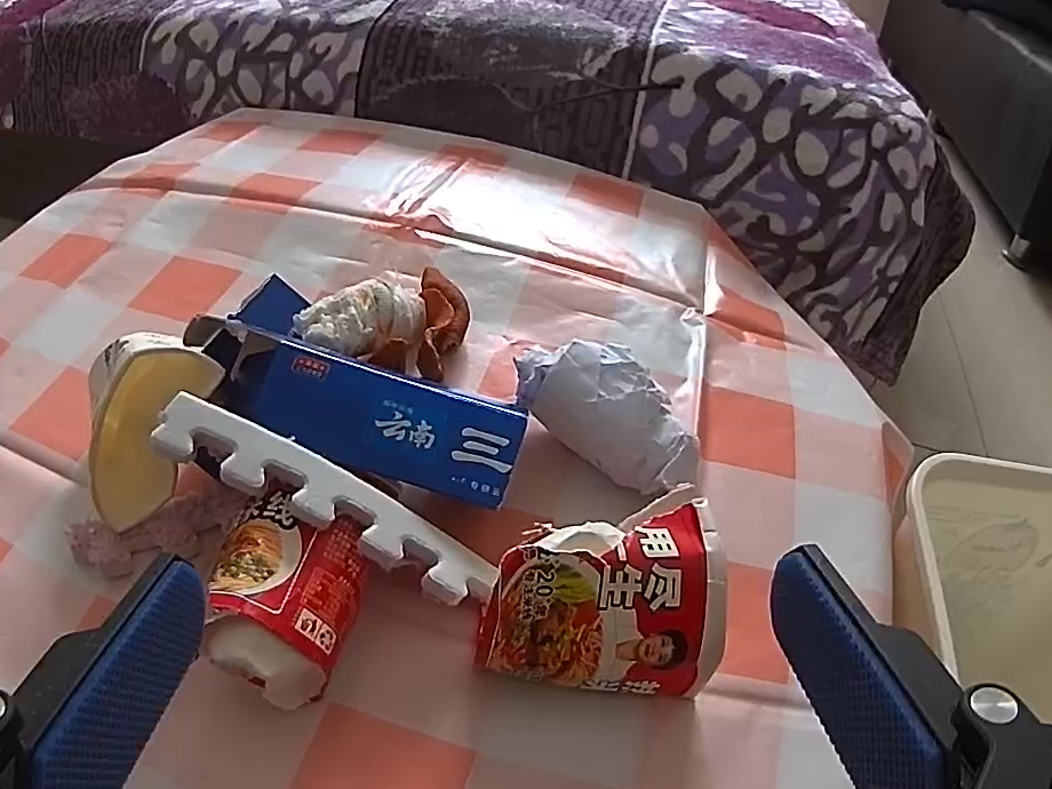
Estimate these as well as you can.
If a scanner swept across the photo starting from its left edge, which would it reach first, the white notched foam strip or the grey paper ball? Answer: The white notched foam strip
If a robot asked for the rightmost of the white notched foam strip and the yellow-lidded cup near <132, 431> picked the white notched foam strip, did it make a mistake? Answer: No
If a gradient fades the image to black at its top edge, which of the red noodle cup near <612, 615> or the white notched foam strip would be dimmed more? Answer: The white notched foam strip
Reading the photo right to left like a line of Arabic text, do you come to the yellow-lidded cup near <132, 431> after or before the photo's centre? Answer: After
